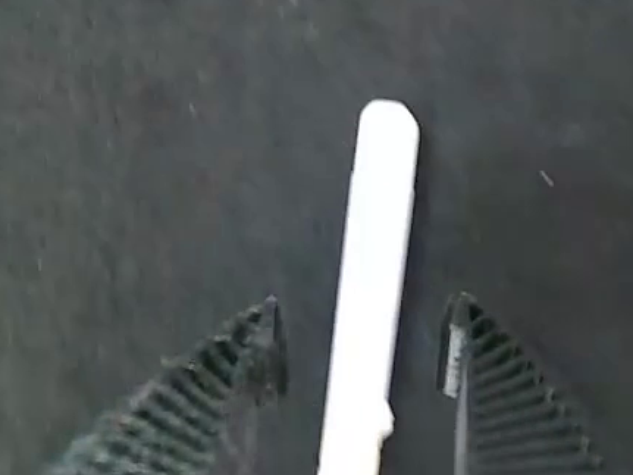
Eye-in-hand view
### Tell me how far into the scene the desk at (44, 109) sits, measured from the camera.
It's roughly 150 mm from the lens.

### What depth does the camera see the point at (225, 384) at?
That's 110 mm.

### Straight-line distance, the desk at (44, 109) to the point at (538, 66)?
Straight line: 108 mm.

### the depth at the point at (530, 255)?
Close to 143 mm.

